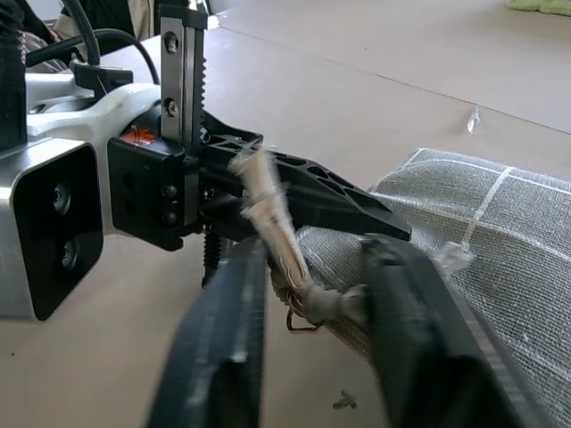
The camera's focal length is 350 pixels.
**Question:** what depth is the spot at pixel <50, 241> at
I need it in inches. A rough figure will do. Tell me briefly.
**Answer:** Maybe 4 inches.

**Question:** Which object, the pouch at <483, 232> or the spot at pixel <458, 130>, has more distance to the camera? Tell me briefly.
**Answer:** My answer is the spot at pixel <458, 130>.

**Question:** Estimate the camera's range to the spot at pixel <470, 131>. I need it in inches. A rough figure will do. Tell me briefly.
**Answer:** Depth: 9 inches.

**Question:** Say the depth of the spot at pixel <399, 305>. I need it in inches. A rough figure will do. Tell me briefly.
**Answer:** 3 inches.

